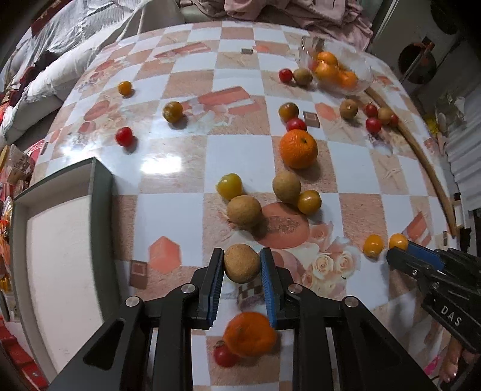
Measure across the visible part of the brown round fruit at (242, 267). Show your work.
True size ≈ 2.7 cm
Opposite edges: (242, 243), (242, 284)
Apparent size = 284 - 243 = 41 px
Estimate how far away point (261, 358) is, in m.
0.123
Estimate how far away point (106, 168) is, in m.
0.149
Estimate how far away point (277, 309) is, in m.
0.071
